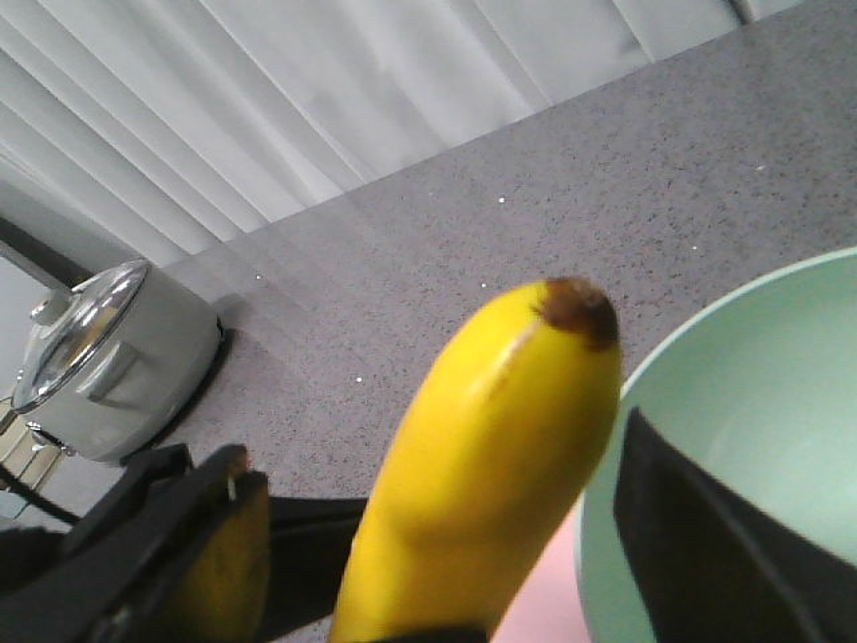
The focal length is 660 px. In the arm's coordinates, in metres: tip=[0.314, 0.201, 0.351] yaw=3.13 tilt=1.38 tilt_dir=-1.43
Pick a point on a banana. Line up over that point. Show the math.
Banana: pixel (496, 452)
Spot straight below the gripper: (441, 487)
Offset right in the image ≈ 0.015 m
Offset up in the image ≈ -0.004 m
Image right, in the arm's axes = (cos(yaw), sin(yaw)) = (cos(3.13), sin(3.13)) = (-1.000, 0.012)
Image up, in the arm's axes = (-sin(yaw), cos(yaw)) = (-0.012, -1.000)
Move = offset right × image right + offset up × image up = 0.015 × (-1.000, 0.012) + (-0.004) × (-0.012, -1.000) = (-0.015, 0.004) m
New position = tip + move = (0.314, 0.201) + (-0.015, 0.004) = (0.299, 0.205) m
Distance to move = √((-0.015)² + 0.004²) = 0.016 m
Lined up to begin with (within 0.02 m)? 0.016 < 0.02, so yes
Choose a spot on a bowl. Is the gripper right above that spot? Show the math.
Bowl: pixel (747, 389)
Spot straight below the gripper: (441, 487)
Offset right in the image ≈ 0.040 m
Offset up in the image ≈ 0.138 m
Image right, in the arm's axes = (cos(yaw), sin(yaw)) = (cos(3.13), sin(3.13)) = (-1.000, 0.012)
Image up, in the arm's axes = (-sin(yaw), cos(yaw)) = (-0.012, -1.000)
Move = offset right × image right + offset up × image up = 0.040 × (-1.000, 0.012) + 0.138 × (-0.012, -1.000) = (-0.042, -0.138) m
New position = tip + move = (0.314, 0.201) + (-0.042, -0.138) = (0.272, 0.063) m
Distance to move = √((-0.042)² + (-0.138)²) = 0.144 m
Lined up (within 0.02 m)? 0.144 ≥ 0.02, so no
